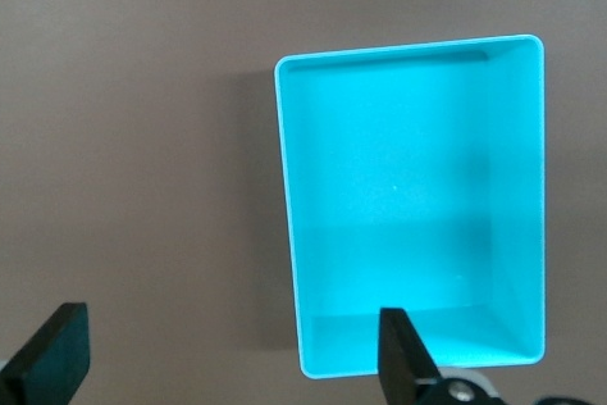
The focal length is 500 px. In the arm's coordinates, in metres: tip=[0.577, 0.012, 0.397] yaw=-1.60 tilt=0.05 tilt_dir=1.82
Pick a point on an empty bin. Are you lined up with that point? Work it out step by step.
Empty bin: pixel (409, 198)
Going straight down, the gripper lands at: (273, 142)
Error right in the picture ≈ 0.155 m
Error up in the picture ≈ -0.067 m
Picture right, in the arm's axes = (cos(yaw), sin(yaw)) = (cos(-1.60), sin(-1.60)) = (-0.029, -1.000)
Picture up, in the arm's axes = (-sin(yaw), cos(yaw)) = (1.000, -0.029)
Move = error right × picture right + error up × picture up = 0.155 × (-0.029, -1.000) + (-0.067) × (1.000, -0.029) = (-0.071, -0.153) m
Goal = tip + move = (0.577, 0.012) + (-0.071, -0.153) = (0.506, -0.141) m
Distance to move = √((-0.071)² + (-0.153)²) = 0.169 m
Lined up (within 0.02 m)? 0.169 ≥ 0.02, so no
